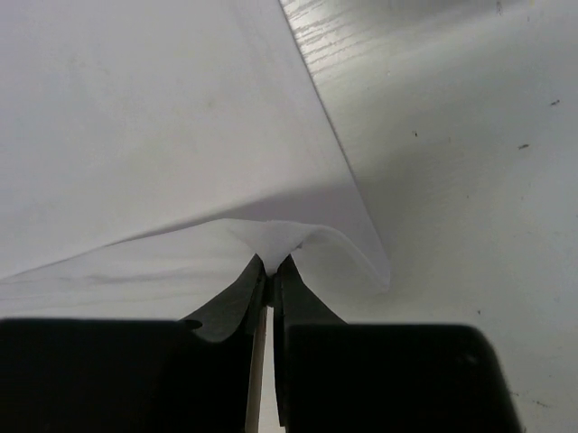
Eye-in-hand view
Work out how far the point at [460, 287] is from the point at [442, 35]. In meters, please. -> Close to 0.133 meters.
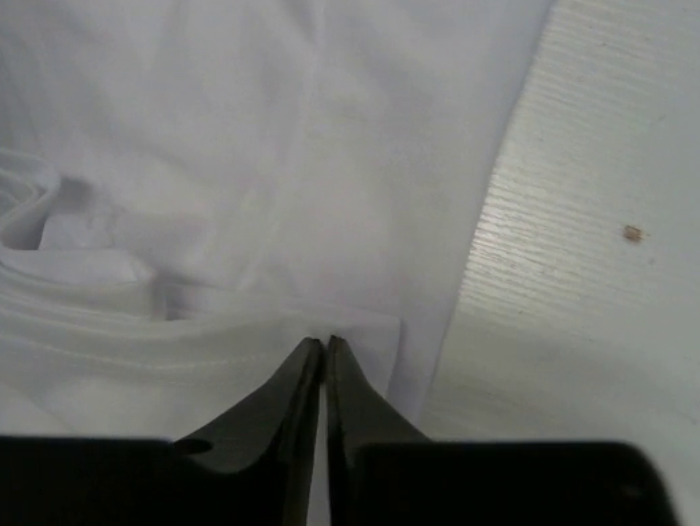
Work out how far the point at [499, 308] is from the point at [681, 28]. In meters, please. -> Close to 0.108 meters.
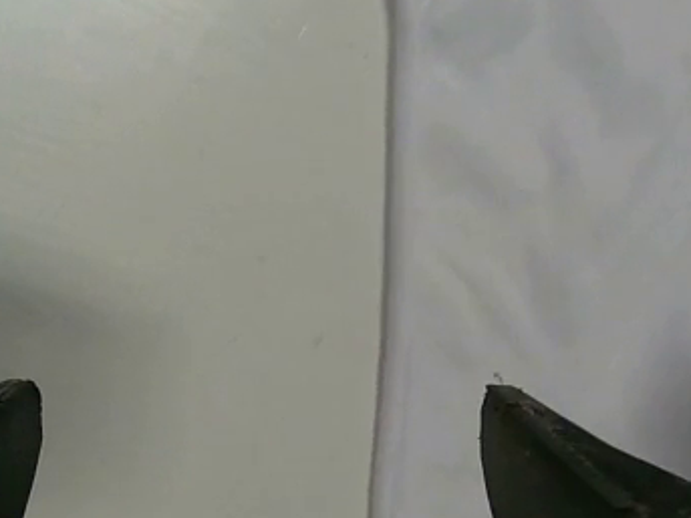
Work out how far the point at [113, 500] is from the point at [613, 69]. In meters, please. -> Close to 0.289 meters.
